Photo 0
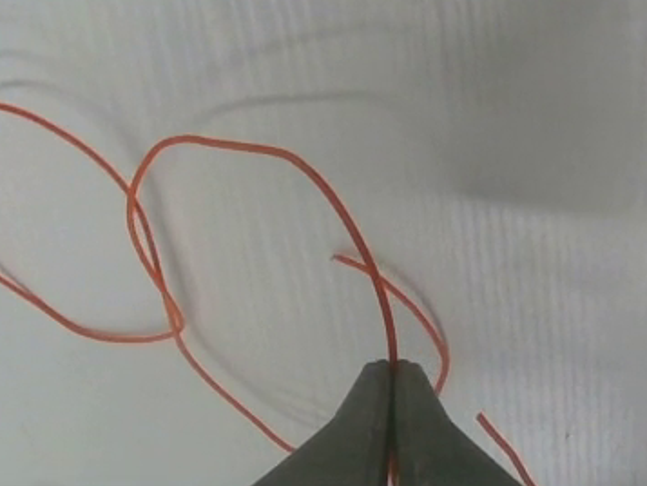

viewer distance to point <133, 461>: 27.2 centimeters
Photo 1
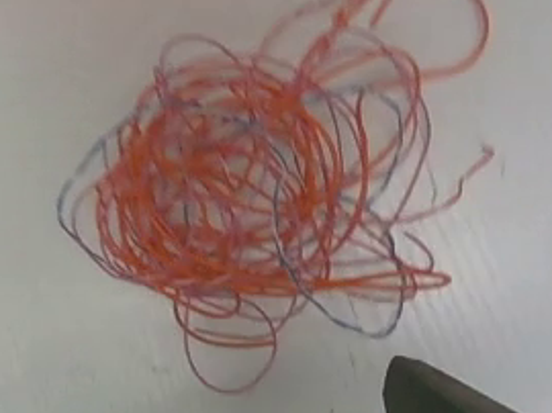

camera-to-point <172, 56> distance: 36.7 centimeters
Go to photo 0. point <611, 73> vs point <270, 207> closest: point <611, 73>
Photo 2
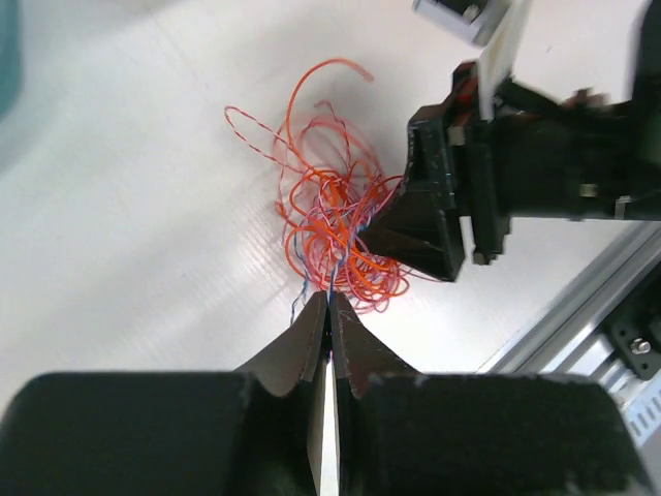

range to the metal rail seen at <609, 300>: 36.3 centimeters
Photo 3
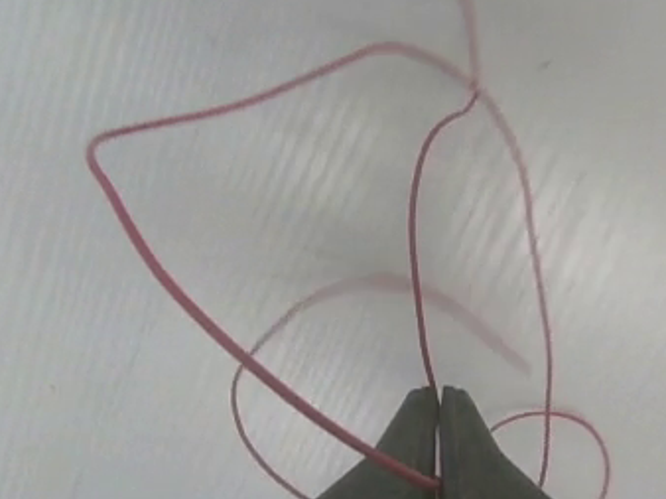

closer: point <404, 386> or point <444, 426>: point <444, 426>
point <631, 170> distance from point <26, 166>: 18.9 centimeters
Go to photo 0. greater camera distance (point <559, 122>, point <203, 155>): point <203, 155>
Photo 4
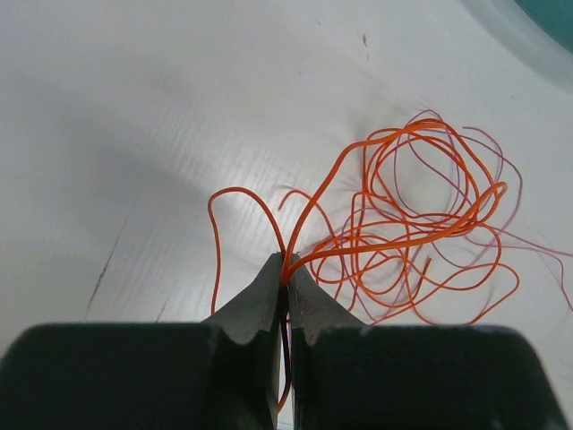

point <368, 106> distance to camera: 23.8 centimeters
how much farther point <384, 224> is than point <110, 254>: 5.1 centimeters
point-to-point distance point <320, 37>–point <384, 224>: 13.4 centimeters
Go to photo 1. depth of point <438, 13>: 36.4 centimeters
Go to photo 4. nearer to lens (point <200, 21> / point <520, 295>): point <200, 21>
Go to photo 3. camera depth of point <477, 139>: 24.2 centimeters
